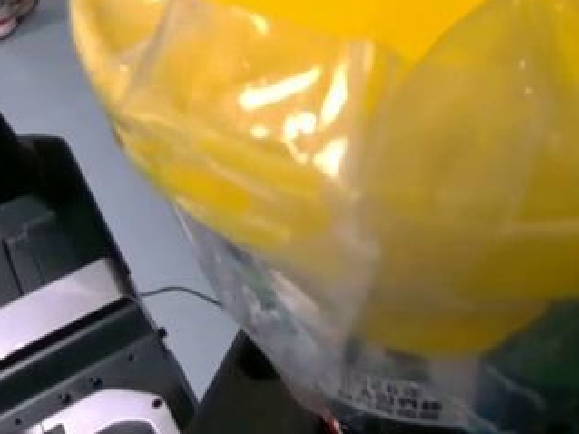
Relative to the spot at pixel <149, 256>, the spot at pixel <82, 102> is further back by 477 mm.
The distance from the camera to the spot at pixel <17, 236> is 578 mm.
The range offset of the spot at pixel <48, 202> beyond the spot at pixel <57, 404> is 113 mm.
